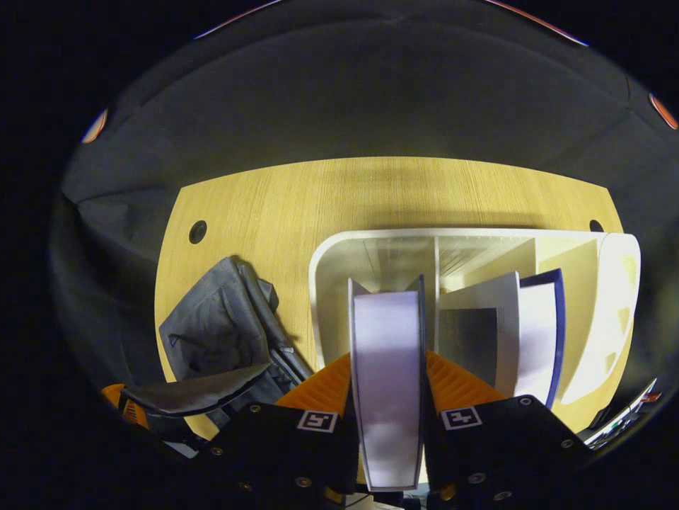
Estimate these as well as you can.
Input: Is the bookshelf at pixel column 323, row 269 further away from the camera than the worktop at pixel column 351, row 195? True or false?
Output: False
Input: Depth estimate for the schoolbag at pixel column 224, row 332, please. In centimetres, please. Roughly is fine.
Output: 33 cm
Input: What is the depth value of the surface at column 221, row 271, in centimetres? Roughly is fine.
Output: 37 cm
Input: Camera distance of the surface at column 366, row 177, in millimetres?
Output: 390 mm
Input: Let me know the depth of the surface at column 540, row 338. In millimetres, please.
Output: 68 mm
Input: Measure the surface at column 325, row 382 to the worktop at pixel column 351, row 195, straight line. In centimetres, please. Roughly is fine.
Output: 35 cm
